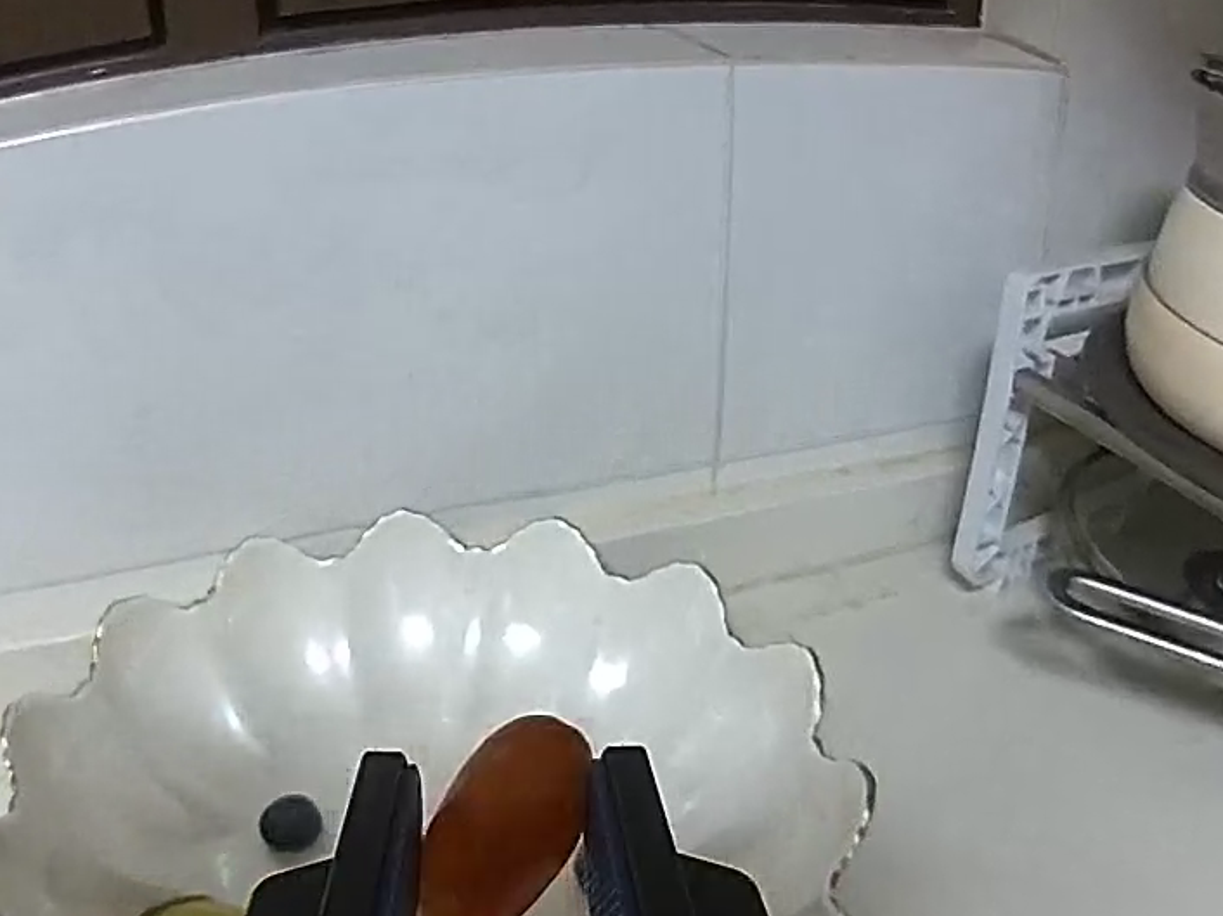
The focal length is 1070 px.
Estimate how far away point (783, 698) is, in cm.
35.2
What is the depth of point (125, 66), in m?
0.392
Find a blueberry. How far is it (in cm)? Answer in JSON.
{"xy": [290, 825], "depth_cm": 36.5}
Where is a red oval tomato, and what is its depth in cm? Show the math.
Position in the image: (503, 826)
Edge pixels: (442, 794), (562, 872)
Apparent span = √((562 - 442)² + (872 - 794)²) = 143 px
Actual span ≈ 1.7 cm
Depth = focal length · actual span / apparent span = 1070 · 1.7 / 143 = 12.7 cm
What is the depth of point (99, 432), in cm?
39.9
